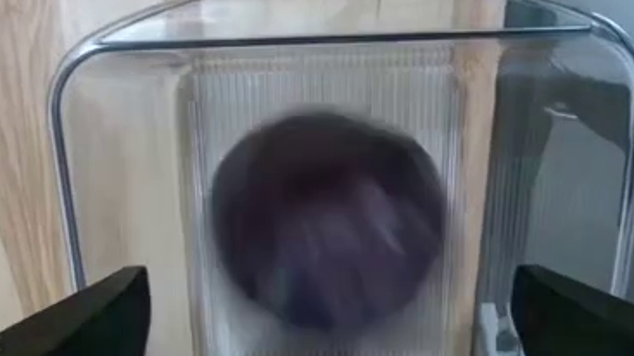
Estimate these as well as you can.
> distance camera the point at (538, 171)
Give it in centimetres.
Close to 25.5 cm.
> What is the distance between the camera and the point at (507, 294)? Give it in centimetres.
I'd estimate 26.7 cm.
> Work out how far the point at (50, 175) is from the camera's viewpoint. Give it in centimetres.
Depth: 24.4 cm.
